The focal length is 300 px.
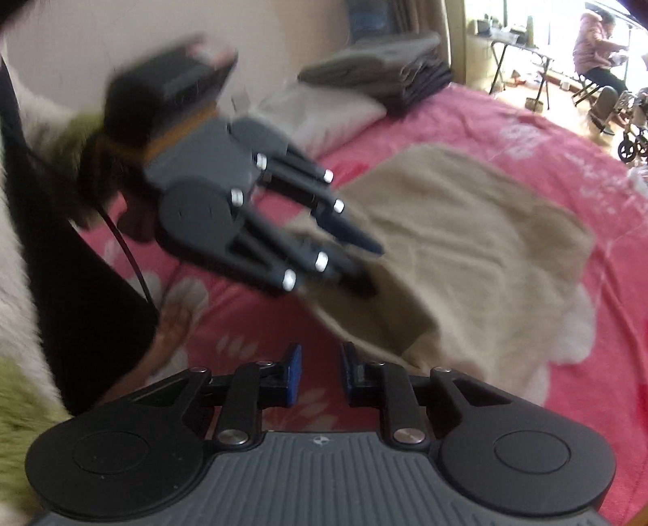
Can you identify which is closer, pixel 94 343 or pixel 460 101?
pixel 94 343

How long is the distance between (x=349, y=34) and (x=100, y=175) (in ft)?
5.111

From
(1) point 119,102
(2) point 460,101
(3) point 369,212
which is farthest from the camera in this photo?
(2) point 460,101

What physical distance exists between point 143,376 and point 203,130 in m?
0.225

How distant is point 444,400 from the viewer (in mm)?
72

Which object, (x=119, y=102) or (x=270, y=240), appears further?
(x=270, y=240)

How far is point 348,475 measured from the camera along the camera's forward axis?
45 millimetres

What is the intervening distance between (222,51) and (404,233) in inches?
7.62

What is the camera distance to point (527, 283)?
0.678 feet

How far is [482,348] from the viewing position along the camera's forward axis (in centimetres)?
18.1

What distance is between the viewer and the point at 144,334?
10.08 inches

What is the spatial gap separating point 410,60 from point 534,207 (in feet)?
1.134

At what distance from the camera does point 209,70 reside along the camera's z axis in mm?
114

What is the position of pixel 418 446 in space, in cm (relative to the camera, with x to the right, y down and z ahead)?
(2.0, 3.4, 5.3)

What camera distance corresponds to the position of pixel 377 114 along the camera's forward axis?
16.71 inches

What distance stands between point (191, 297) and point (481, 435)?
12.13 inches

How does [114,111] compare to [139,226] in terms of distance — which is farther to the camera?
[139,226]

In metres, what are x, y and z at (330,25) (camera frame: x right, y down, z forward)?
(0.038, -1.252, 1.090)

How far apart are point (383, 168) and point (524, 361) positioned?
216 millimetres

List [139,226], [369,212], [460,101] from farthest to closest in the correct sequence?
1. [460,101]
2. [369,212]
3. [139,226]

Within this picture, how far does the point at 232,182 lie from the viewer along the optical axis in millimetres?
163

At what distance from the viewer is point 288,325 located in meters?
0.251

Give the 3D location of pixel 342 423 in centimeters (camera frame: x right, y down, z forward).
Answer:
(1.4, 10.1, 19.5)
